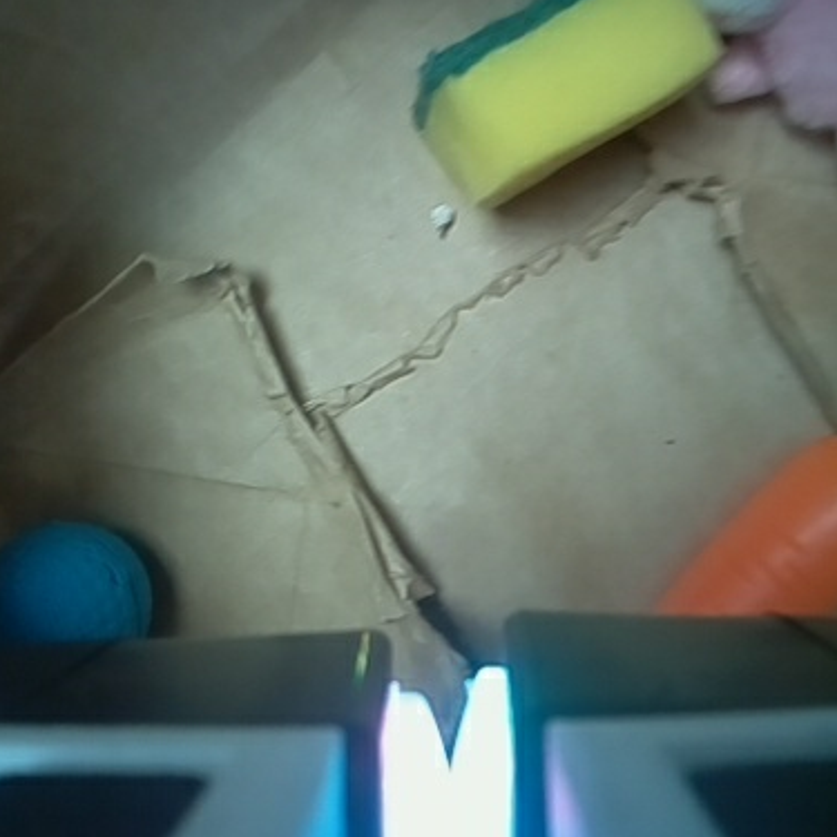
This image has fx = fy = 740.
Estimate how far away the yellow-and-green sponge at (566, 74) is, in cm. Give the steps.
Actual size: about 2.8 cm
Edges: (524, 9), (608, 138)
Size in the image = sqrt((608 - 524)^2 + (138 - 9)^2) = 154 px
Depth = focal length * actual size / size in the image = 740 * 2.8 / 154 = 13.5 cm
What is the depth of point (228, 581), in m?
0.188
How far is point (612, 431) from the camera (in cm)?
17.6
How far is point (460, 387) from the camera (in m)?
0.180
